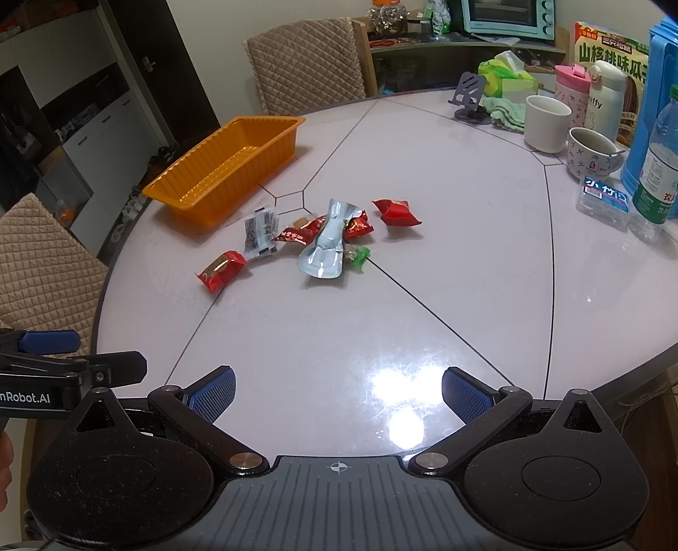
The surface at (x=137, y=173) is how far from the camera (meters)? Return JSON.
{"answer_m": 2.286}
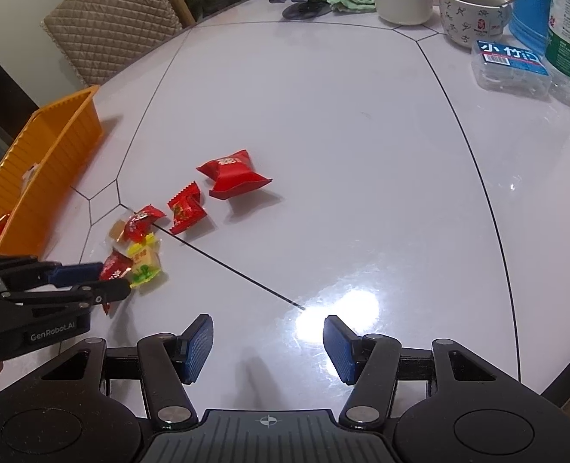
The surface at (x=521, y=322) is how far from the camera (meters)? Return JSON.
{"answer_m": 0.162}
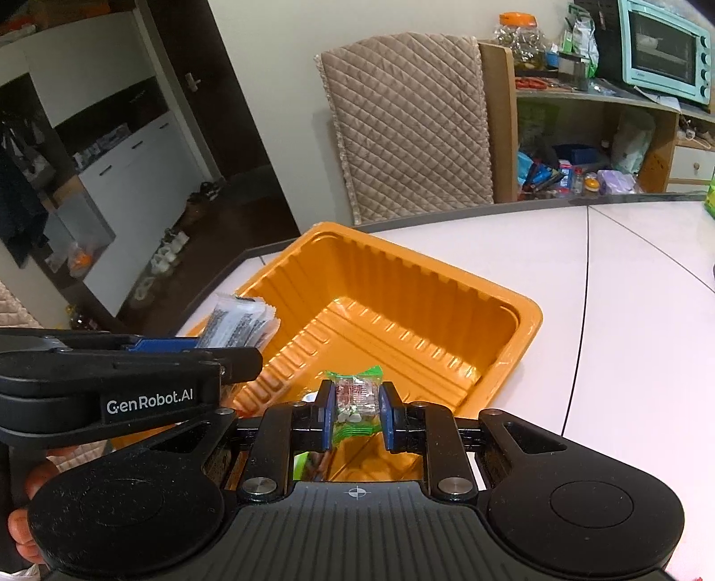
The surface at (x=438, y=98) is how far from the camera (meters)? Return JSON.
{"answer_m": 0.740}
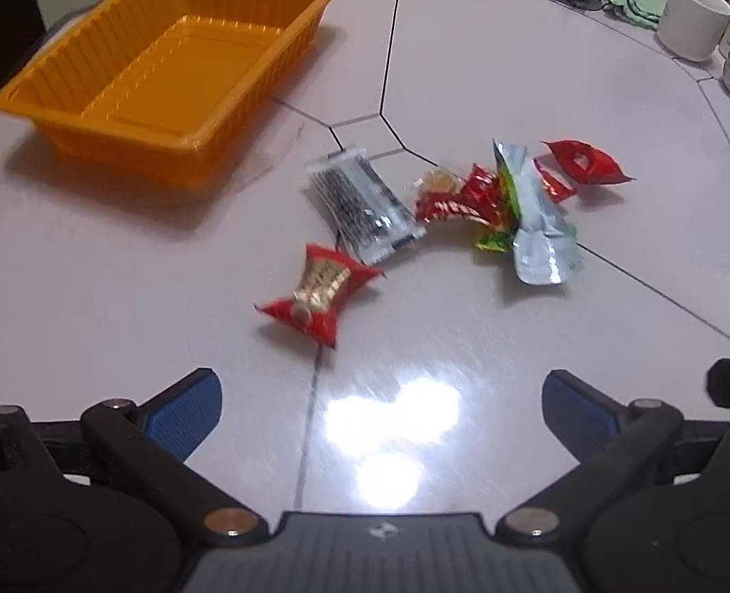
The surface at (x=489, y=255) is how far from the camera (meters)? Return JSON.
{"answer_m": 0.334}
